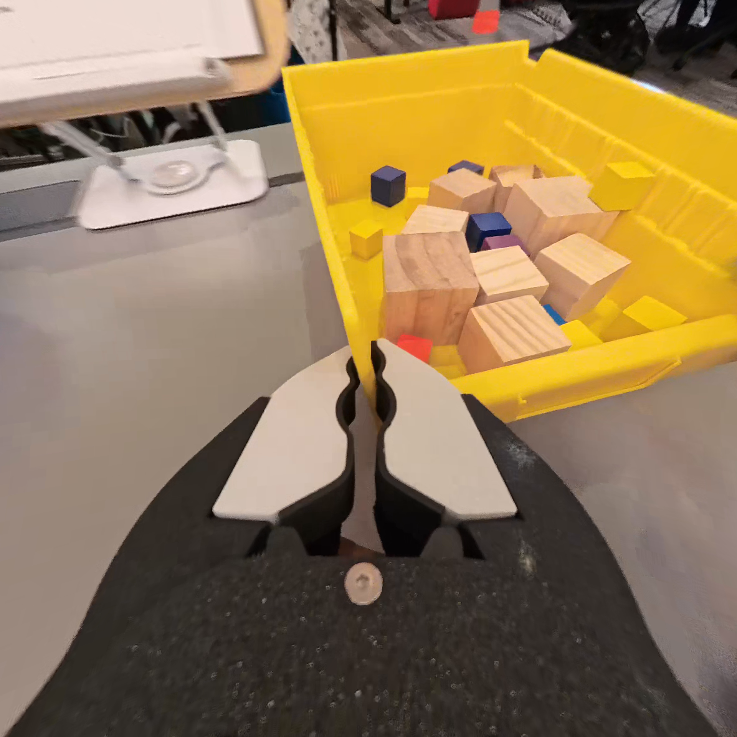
sensor-to-spot at (463, 442) distance (cm):
7.9
camera depth of the spot at (544, 381) (cm):
13.4
the spot at (631, 118) vs the spot at (315, 202) closest:
spot at (315, 202)
the spot at (226, 249) z distance from camera (cm):
34.5
distance from the spot at (463, 442) to the spot at (544, 381) (cm):
7.6
distance from the spot at (226, 249) to the spot at (631, 118) (cm):
35.9
depth of the spot at (185, 354) (cm):
27.3
